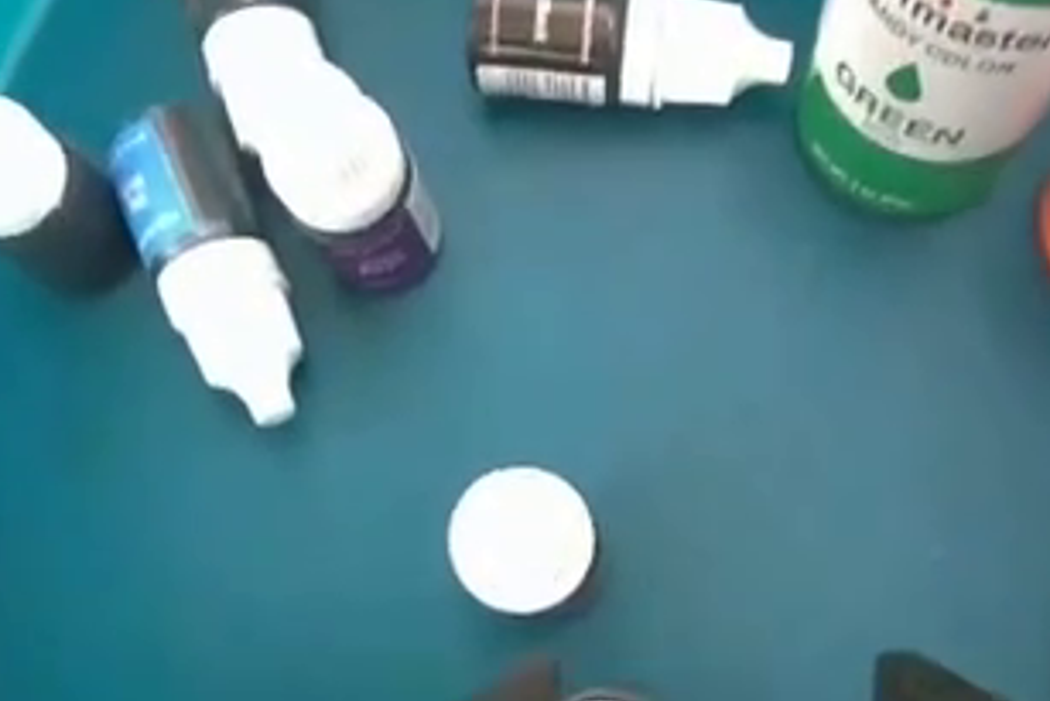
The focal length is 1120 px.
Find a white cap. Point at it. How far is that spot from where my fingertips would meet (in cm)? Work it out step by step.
Where the fingertips would meet: pixel (718, 693), depth ~ 10.9 cm
White cap: pixel (521, 524), depth ~ 12.6 cm
Forward = object depth - fingertip depth = 12.6 - 10.9 = 1.7 cm
Right of the fingertips ~ -2.1 cm
Down from the fingertips ~ -1.6 cm
Total distance = sqrt(forward**2 + right**2 + down**2) = sqrt(1.7**2 + (-2.1)**2 + (-1.6)**2) = 3.1 cm
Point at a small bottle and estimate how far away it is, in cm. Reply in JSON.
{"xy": [5, 176], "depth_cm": 14.4}
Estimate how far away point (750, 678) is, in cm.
16.7
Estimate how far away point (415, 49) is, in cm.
18.1
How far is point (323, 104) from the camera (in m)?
0.133
